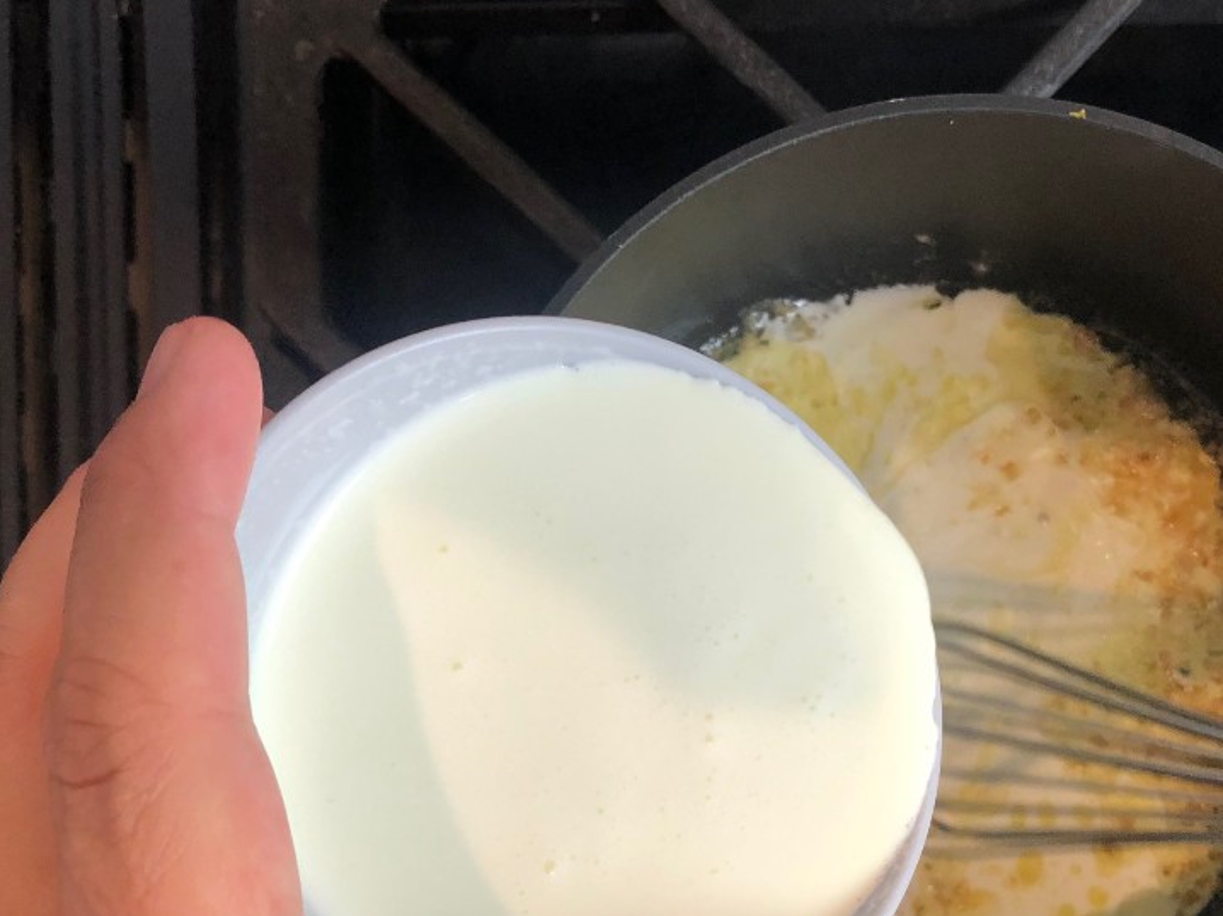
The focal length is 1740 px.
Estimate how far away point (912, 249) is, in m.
0.365
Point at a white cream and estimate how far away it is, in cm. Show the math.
Position in the image: (597, 700)
Edge pixels: (290, 816), (922, 578)
Apparent size = √((922 - 290)² + (816 - 578)²) = 675 px
True size ≈ 10.1 cm
Distance = focal length × true size / apparent size = 1740 × 10.1 / 675 = 26.0 cm
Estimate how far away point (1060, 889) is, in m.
0.354
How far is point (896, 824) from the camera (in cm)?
26.5
